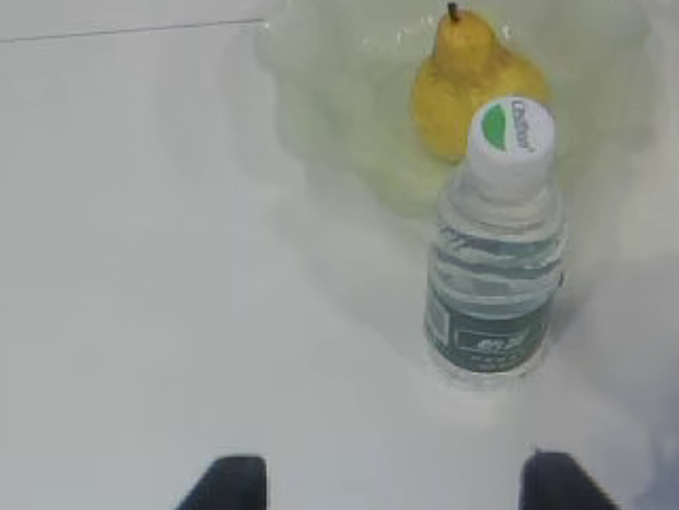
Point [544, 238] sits 41cm from the camera.
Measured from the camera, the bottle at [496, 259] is 41cm away.
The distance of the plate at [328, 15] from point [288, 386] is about 22cm.
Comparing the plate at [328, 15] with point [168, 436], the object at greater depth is the plate at [328, 15].
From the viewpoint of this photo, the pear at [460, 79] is 54cm away.
